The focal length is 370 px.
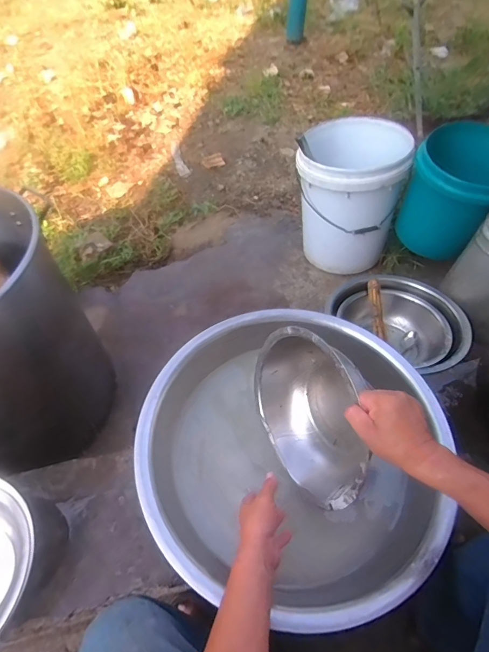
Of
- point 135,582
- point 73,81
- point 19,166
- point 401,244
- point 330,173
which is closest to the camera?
point 135,582

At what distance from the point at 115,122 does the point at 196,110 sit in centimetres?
42.1

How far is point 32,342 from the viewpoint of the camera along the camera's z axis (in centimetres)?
65.0

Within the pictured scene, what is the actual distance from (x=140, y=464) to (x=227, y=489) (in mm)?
164

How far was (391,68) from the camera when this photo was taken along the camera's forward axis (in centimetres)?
211.6

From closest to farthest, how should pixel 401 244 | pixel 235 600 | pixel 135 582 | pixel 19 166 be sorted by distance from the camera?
pixel 235 600 < pixel 135 582 < pixel 401 244 < pixel 19 166

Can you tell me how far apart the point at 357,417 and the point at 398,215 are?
0.818m

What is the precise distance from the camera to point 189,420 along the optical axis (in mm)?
749

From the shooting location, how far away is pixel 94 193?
150.9 centimetres

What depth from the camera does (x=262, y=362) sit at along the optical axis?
0.686 metres

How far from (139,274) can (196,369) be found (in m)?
0.494

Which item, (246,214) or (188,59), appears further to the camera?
(188,59)

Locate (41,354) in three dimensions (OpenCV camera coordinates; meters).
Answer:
(-0.373, 0.052, 0.673)

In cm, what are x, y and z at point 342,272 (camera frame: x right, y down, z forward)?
(32.1, -17.5, 119.6)

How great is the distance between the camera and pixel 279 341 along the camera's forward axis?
630 millimetres

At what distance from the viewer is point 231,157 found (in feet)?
5.392

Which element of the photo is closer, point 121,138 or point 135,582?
point 135,582

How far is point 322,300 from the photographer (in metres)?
1.130

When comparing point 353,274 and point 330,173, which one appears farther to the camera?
point 353,274

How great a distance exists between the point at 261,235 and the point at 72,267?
650 mm

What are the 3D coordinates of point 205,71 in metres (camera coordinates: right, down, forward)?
(-0.233, -1.522, 2.191)

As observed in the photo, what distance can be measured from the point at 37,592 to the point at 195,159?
159.6 centimetres

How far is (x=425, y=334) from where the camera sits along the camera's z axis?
998mm
